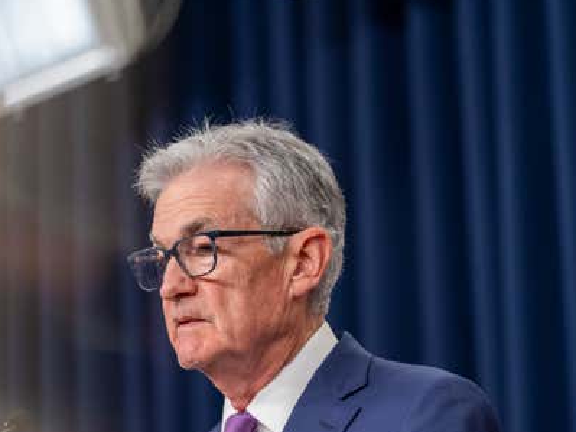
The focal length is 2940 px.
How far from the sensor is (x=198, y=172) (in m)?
4.52

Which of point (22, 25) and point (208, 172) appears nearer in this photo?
point (208, 172)

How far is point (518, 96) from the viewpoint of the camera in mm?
7818

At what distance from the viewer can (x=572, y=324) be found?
7446 mm

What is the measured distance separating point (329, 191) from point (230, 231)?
10.6 inches

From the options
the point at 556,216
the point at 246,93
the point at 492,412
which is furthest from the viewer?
the point at 246,93

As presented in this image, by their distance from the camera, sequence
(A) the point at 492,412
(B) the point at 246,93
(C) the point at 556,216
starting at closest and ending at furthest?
(A) the point at 492,412
(C) the point at 556,216
(B) the point at 246,93

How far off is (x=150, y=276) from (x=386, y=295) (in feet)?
12.5

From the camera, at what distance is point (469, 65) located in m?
8.05

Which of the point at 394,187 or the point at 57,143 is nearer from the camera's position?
the point at 394,187

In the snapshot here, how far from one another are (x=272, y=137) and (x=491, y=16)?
3.58 m

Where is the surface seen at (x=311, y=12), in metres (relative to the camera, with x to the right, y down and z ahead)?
(0.07, -0.62, 8.95)

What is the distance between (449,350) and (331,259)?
3436mm

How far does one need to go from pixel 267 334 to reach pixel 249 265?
0.35 ft

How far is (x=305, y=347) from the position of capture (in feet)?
14.7

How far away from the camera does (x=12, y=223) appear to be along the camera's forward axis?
33.6 ft

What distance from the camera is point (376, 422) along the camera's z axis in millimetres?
4031

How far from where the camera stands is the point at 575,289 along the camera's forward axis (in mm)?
7438

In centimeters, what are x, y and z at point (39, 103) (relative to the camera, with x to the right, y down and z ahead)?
(-88, -40, 1034)

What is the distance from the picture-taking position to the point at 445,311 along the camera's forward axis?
799cm

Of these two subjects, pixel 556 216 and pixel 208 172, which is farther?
pixel 556 216

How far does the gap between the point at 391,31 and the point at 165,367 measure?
5.04 feet

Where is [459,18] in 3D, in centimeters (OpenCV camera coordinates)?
(48, -55, 813)
